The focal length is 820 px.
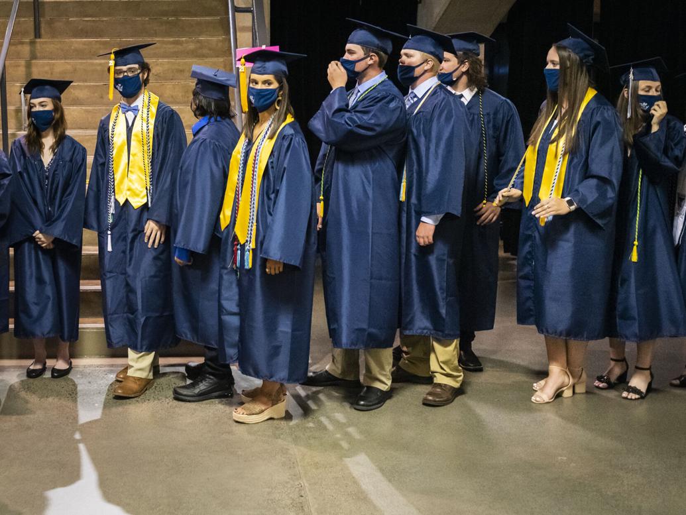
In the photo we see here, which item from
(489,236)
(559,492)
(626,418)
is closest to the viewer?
(559,492)

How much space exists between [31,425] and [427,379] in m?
1.92

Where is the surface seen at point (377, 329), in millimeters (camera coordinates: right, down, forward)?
(155, 325, 3676)

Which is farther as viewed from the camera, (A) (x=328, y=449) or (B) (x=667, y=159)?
(B) (x=667, y=159)

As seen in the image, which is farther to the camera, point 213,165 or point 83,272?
point 83,272

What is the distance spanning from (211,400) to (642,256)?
2166mm

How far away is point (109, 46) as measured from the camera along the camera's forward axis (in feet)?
23.1

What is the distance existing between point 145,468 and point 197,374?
1.17 m

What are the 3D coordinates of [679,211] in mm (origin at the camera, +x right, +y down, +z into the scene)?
(1675, -231, 4066)

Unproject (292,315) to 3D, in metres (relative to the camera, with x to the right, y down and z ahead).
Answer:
(-0.21, 0.24, 3.45)

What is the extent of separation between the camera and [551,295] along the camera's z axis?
3.74 m

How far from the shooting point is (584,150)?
3684 mm

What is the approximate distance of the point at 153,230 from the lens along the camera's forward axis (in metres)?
3.88

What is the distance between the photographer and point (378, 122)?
139 inches

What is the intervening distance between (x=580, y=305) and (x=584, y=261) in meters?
0.20

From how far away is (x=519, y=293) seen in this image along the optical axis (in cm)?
405

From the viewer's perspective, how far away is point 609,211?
145 inches

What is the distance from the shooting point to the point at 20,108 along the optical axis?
6.38 m

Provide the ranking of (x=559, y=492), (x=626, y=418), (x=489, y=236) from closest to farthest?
(x=559, y=492), (x=626, y=418), (x=489, y=236)

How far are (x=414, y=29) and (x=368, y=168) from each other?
0.70 m

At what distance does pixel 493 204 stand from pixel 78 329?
228cm

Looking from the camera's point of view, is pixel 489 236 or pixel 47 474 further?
pixel 489 236

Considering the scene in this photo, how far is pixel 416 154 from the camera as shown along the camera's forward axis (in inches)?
147
